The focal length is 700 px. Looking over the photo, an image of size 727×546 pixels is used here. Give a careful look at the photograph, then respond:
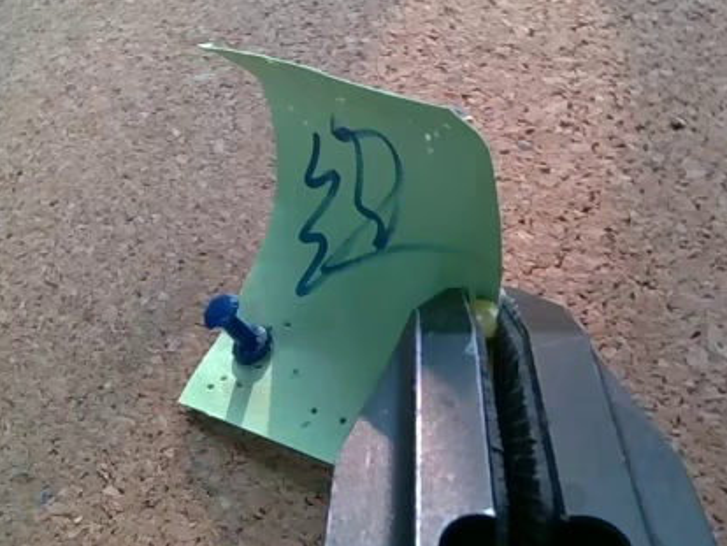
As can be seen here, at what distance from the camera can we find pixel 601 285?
0.357 feet

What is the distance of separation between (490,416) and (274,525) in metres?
0.052

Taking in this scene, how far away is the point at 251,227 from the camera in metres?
0.138

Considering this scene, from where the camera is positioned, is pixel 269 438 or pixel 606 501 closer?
pixel 606 501

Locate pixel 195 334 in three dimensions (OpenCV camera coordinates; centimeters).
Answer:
(-3.1, 1.1, 12.9)

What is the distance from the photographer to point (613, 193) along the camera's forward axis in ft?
0.382

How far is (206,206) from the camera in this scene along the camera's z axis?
14.4 cm

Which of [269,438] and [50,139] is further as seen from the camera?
[50,139]

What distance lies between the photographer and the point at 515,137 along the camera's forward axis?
129mm

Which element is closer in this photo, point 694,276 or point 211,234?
point 694,276

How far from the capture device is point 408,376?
0.246 ft

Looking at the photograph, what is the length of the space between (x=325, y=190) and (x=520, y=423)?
0.059m

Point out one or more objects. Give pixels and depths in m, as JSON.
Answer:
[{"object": "green note", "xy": [353, 264], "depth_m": 0.114}, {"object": "blue pushpin", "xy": [241, 330], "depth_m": 0.118}]

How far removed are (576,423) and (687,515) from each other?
13mm

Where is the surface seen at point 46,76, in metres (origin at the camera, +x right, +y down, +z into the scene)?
(-0.083, -0.052, 0.185)

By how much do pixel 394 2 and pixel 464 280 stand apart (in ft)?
0.274

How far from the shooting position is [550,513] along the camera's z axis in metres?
0.060

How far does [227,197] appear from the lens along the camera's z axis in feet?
0.471
